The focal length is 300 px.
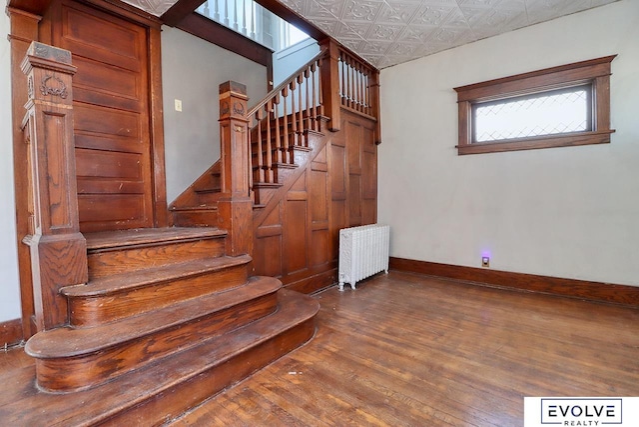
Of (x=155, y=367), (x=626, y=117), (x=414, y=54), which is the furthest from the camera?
(x=414, y=54)

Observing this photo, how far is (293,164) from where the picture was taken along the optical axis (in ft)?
9.89

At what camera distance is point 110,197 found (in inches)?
106

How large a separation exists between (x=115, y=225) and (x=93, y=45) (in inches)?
60.6

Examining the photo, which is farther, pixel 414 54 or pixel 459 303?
pixel 414 54

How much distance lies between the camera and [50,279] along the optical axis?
57.6 inches

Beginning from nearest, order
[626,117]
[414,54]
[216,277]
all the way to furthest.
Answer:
[216,277], [626,117], [414,54]

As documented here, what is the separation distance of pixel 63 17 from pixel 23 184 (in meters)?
1.38

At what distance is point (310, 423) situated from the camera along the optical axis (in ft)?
4.49

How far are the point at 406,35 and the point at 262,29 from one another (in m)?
2.05

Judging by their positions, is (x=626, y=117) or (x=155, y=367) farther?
(x=626, y=117)

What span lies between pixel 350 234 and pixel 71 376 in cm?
254

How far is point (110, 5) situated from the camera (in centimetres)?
259

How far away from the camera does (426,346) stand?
6.81ft

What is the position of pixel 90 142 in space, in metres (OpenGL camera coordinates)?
(-1.95, 0.60, -2.58)

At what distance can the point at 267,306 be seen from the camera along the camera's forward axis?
2.09 meters

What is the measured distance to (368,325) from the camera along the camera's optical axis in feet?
7.94

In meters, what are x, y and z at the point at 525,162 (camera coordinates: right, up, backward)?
(2.18, 0.54, -3.21)

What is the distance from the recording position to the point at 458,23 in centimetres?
312

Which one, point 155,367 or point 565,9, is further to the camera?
point 565,9

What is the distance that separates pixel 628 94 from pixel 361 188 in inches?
106

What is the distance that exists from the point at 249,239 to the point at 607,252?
3.31 meters

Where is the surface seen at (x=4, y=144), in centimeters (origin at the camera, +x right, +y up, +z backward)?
(-219, 48, -211)
